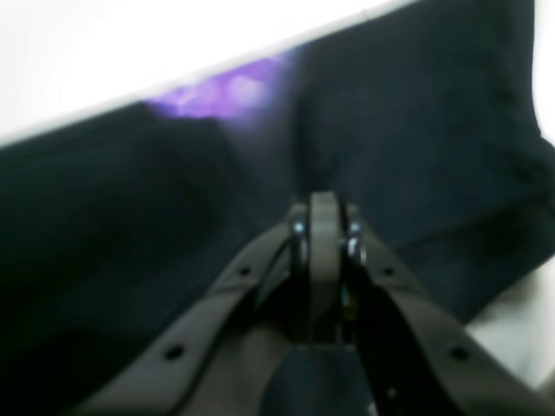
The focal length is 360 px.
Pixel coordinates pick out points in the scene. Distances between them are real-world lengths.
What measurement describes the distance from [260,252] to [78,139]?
9.4cm

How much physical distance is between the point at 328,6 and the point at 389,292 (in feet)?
0.544

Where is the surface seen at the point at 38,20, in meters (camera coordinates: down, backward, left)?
(-0.069, -0.145, 0.087)

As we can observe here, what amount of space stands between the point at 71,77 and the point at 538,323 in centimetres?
31.3

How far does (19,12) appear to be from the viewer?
144 mm

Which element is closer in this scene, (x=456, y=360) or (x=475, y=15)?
(x=456, y=360)

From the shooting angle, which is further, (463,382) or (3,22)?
(3,22)

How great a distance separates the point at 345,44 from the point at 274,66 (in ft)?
0.153

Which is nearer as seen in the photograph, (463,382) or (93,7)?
(463,382)

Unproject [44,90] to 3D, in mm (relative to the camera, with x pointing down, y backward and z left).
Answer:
(-44, -146, 86)

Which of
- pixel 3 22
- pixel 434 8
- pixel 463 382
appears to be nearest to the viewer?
pixel 463 382

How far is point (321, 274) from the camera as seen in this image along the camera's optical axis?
3.76 inches

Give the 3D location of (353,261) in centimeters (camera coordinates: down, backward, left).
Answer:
(1.4, -9.4, -2.0)

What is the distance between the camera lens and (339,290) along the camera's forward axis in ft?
0.317

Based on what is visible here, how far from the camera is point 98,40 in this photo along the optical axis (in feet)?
0.498

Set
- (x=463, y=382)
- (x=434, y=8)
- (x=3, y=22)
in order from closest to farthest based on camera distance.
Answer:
(x=463, y=382) → (x=3, y=22) → (x=434, y=8)

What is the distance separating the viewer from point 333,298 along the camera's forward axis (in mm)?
96

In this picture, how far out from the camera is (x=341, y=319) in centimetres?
9.8

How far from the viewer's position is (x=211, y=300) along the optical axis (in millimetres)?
79

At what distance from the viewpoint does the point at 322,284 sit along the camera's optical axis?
0.096 m

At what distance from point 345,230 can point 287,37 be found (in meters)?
0.119

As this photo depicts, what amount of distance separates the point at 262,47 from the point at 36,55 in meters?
0.088

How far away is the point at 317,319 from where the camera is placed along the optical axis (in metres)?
0.098
